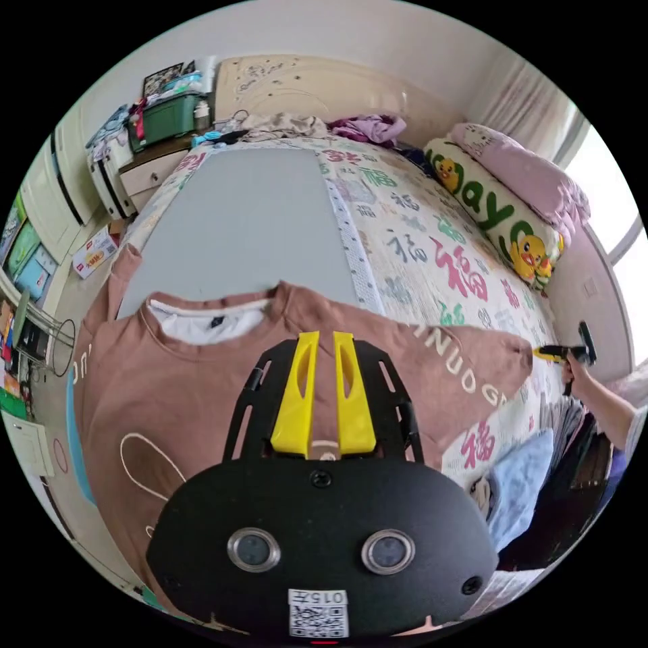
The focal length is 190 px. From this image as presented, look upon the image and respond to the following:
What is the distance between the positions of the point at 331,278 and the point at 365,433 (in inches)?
11.23

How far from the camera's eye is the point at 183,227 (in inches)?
12.11

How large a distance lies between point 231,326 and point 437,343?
1.123ft

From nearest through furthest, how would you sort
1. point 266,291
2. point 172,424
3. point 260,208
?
point 172,424 < point 266,291 < point 260,208

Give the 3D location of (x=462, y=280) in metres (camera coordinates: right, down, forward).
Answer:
(0.363, -0.130, 0.415)

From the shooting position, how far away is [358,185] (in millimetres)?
508

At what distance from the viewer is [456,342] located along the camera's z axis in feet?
1.042

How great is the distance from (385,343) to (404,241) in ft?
0.977

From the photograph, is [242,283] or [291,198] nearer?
[242,283]

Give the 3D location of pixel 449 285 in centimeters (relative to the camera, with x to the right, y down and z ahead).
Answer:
(29.6, -10.6, 39.1)

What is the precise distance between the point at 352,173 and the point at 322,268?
0.526 metres

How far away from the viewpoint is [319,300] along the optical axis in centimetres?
27.4

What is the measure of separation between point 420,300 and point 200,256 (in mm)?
431

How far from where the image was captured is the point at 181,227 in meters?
0.306

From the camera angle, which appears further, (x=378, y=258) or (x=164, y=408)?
(x=378, y=258)

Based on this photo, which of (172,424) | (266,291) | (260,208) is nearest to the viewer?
(172,424)

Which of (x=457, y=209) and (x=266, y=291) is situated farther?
(x=457, y=209)

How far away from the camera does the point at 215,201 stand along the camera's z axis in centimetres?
35.6

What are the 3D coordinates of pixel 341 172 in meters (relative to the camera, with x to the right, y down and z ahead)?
(0.054, -0.558, 0.534)

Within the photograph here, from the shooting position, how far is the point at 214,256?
0.291 metres

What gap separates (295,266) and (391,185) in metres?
0.596

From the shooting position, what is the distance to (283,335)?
253 mm

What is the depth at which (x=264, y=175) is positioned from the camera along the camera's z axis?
44.0cm
